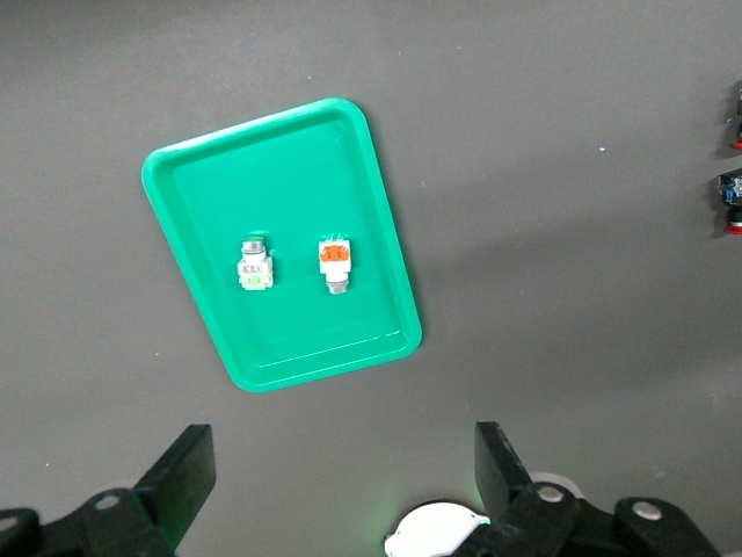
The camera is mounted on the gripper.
To pick up the green tray, how wide is it across? Report lengths in inches. Digits only. Answer: 10.3
how far away is the green tray from the camera in this shot
Report lengths in inches. Digits only. Answer: 21.1
